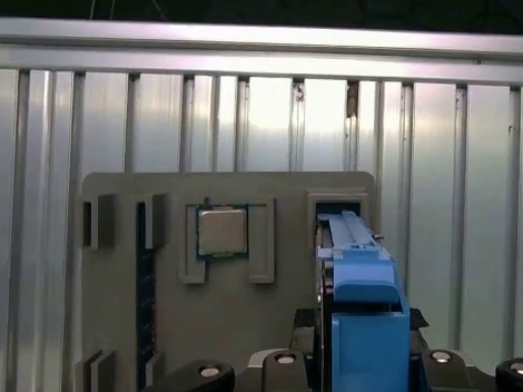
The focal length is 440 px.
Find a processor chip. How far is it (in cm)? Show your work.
Location: (221, 232)
Edges: (222, 207), (222, 256)
Size in pixels = 256 - 207 = 49 px
Real size: about 3.4 cm
Distance from the camera = focal length * real size / size in pixels = 440 * 3.4 / 49 = 30.5 cm
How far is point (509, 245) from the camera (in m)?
0.324
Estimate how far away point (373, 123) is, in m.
0.324
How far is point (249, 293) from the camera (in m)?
0.309
